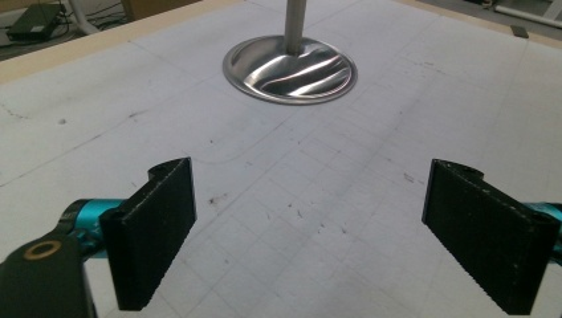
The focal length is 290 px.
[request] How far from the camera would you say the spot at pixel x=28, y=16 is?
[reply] 1645mm
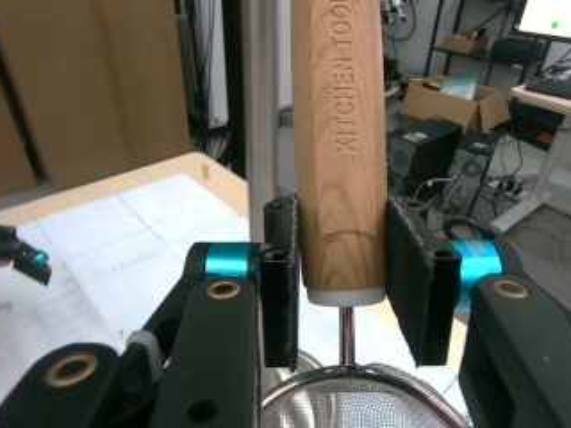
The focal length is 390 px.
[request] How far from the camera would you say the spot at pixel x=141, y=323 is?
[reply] 468mm
